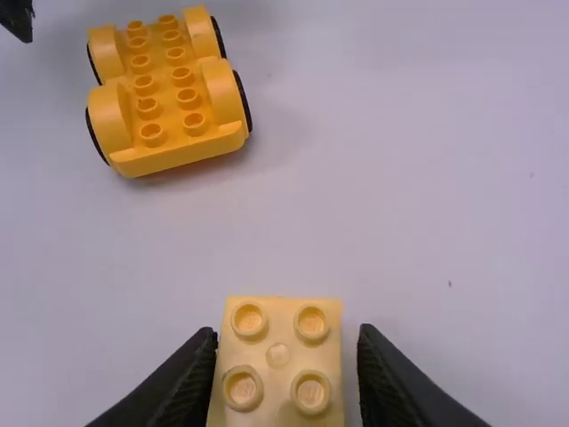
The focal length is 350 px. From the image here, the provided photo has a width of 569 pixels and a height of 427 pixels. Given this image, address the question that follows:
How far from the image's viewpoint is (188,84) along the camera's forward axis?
0.149 m

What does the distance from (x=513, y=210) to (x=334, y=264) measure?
7.3 cm

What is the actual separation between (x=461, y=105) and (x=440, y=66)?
0.032m

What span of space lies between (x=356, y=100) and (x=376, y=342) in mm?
127

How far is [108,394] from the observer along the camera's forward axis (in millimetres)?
103

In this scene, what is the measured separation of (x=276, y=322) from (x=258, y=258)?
3.7cm

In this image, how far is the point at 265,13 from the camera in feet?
0.722

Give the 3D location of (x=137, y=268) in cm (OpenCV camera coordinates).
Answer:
(-5.3, 1.8, 12.5)

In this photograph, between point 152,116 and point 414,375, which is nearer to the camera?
point 414,375

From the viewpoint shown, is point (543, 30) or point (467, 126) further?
point (543, 30)

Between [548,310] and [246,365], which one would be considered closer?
[246,365]

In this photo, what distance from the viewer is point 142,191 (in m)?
0.145

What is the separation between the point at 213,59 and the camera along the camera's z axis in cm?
16.0

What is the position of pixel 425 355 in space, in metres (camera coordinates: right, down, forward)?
(0.043, 0.042, 0.105)

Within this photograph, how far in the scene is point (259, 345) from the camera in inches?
3.48

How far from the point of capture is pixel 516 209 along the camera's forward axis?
133mm

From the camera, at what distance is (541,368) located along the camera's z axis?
10.2 centimetres

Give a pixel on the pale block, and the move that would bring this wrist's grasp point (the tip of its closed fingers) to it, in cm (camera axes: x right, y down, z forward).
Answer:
(276, 391), offset (-0.3, 0.7, -1.2)
